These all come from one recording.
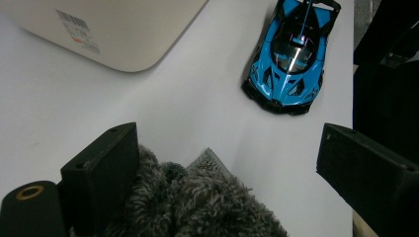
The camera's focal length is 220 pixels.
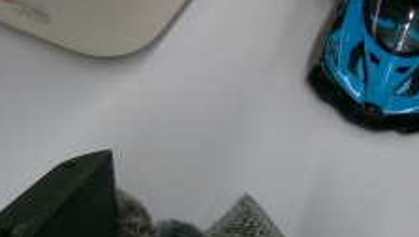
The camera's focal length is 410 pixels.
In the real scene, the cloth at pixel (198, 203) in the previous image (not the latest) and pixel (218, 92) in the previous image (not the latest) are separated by 13.8 cm, point to point.
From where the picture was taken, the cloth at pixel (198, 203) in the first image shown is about 8.9 cm away.
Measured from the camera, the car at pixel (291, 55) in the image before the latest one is 20.8 cm away.
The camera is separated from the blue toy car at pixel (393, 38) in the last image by 19.9 cm.
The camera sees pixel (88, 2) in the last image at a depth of 17.9 cm.
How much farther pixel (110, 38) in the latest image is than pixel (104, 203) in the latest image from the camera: 11.2 cm.
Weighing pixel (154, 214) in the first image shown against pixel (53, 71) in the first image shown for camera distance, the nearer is pixel (154, 214) in the first image shown.
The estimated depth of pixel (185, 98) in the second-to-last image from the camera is 20.5 cm.
